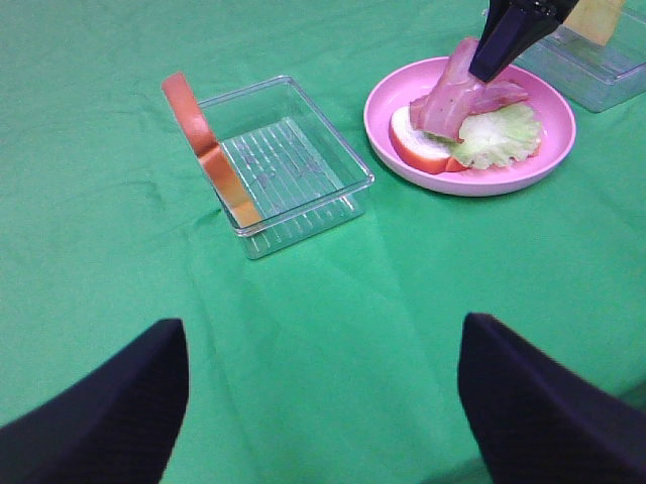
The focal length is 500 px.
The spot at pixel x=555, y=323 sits 39.1 centimeters from the camera.
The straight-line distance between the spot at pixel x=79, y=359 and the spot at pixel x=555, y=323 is 37.1 centimeters.
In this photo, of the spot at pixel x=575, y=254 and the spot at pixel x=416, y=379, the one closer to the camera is the spot at pixel x=416, y=379.
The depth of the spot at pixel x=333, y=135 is 48.1 centimeters.
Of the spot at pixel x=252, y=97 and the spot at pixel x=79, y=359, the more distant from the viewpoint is the spot at pixel x=252, y=97.
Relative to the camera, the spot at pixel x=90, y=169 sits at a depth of 53.7 centimeters.
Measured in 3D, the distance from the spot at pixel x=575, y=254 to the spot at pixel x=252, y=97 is 35.5 centimeters.
